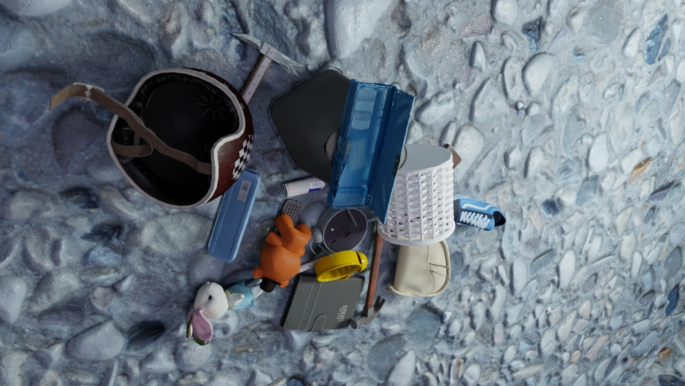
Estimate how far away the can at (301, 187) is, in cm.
111.3
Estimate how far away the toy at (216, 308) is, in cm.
109.9
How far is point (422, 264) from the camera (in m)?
1.271
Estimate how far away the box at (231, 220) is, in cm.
106.3
